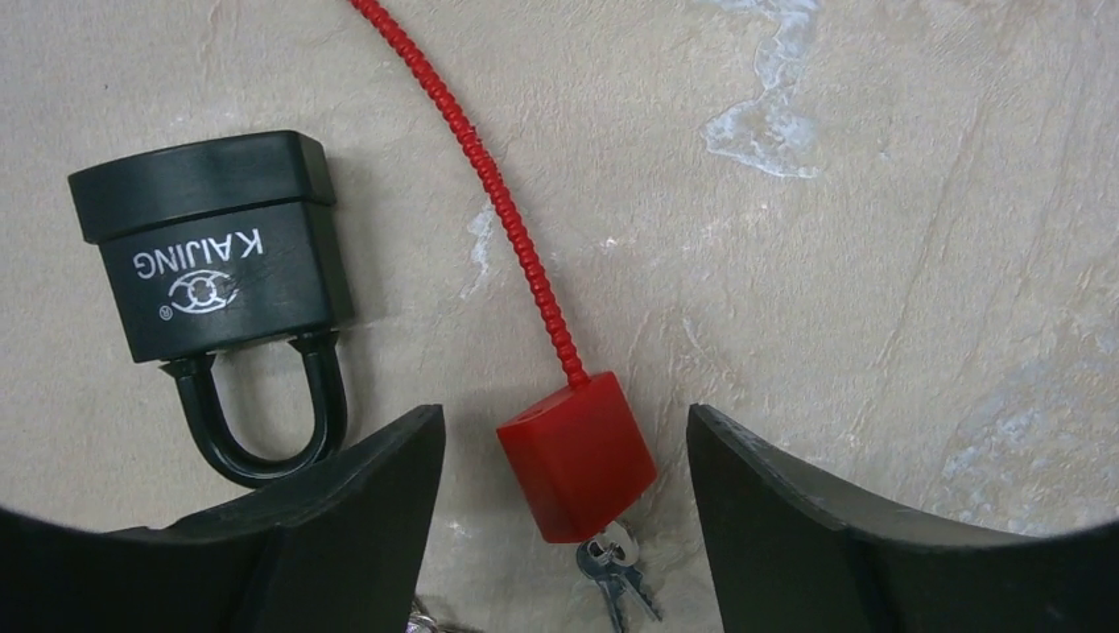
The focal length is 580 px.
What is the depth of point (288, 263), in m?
0.137
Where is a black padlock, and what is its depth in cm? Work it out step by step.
Position in the image: (203, 214)
Endpoints: (127, 338), (346, 282)
Apparent span = sqrt((346 - 127)^2 + (338 - 282)^2) = 226 px
Actual span: about 5.3 cm
Distance from the camera = focal length * actual span / apparent span = 580 * 5.3 / 226 = 13.6 cm
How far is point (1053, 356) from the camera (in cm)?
15.7
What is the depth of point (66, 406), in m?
0.163
